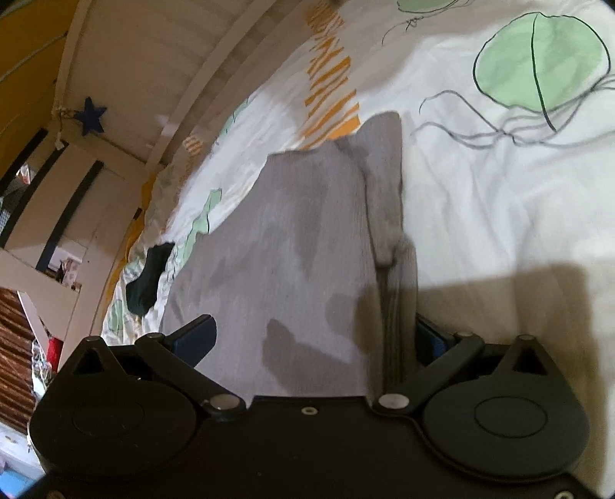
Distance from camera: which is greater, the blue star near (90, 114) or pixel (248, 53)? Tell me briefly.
It's the blue star near (90, 114).
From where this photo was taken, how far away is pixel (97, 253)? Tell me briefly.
Its depth is about 1136 millimetres.
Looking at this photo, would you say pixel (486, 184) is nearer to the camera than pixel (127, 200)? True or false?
true
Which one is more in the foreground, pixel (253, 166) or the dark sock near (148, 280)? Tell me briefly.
Pixel (253, 166) is closest.
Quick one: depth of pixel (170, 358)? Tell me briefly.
About 73 millimetres from the camera.
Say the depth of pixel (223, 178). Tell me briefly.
Approximately 649 millimetres.
